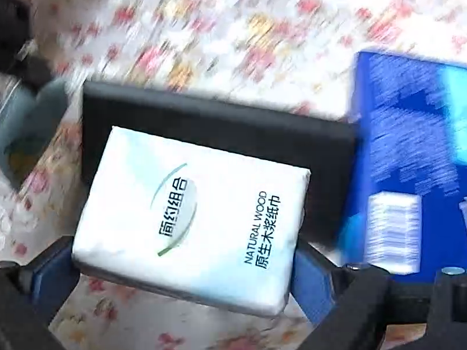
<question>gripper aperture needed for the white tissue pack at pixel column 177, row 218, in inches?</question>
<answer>2.5</answer>
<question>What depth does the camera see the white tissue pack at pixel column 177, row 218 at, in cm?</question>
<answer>12.4</answer>
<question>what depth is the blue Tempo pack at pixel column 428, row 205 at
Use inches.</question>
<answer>7.1</answer>
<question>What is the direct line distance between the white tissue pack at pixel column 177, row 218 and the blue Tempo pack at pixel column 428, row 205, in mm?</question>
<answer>131</answer>
